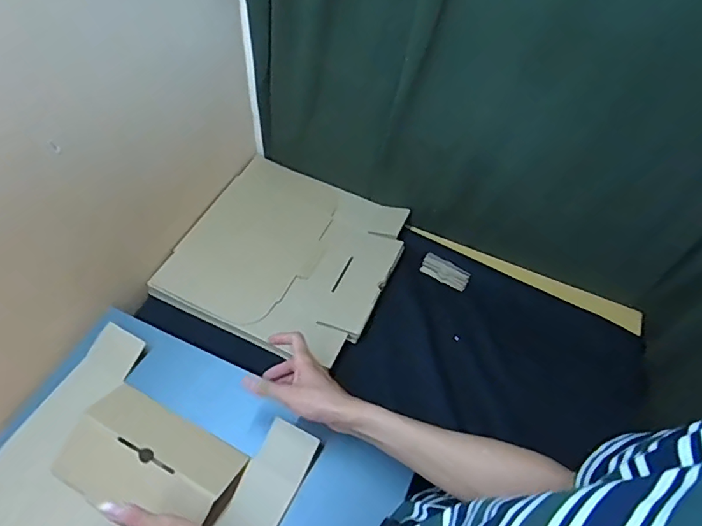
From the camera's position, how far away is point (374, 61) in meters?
0.708

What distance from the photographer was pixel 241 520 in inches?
23.40

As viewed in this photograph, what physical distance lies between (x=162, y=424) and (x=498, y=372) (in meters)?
0.527

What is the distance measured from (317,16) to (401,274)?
43.9 cm

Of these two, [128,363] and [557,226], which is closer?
[128,363]

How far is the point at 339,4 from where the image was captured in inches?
25.92

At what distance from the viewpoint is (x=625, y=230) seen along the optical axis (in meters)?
0.773

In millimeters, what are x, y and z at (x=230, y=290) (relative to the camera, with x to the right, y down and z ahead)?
(-202, 46, 821)

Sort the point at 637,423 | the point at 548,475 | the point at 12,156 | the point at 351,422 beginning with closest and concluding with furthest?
the point at 548,475 → the point at 351,422 → the point at 12,156 → the point at 637,423

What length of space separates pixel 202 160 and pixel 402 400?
0.556 m

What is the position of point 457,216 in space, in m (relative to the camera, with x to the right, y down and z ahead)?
(0.201, -0.088, 0.921)

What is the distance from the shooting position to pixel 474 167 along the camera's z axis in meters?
0.802

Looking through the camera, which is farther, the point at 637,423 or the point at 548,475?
the point at 637,423

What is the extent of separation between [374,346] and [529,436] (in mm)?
281

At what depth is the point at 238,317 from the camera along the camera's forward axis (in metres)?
0.803

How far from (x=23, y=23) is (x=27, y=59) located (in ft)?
0.149

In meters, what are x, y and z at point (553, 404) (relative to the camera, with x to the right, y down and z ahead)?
(0.335, 0.233, 0.808)

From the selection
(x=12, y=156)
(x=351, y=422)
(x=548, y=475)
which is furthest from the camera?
(x=12, y=156)

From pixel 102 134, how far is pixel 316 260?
1.311 ft

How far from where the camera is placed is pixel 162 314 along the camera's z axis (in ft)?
2.723

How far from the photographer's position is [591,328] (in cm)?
85.6

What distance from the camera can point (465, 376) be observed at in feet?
2.654

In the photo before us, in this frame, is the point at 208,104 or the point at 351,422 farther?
the point at 208,104
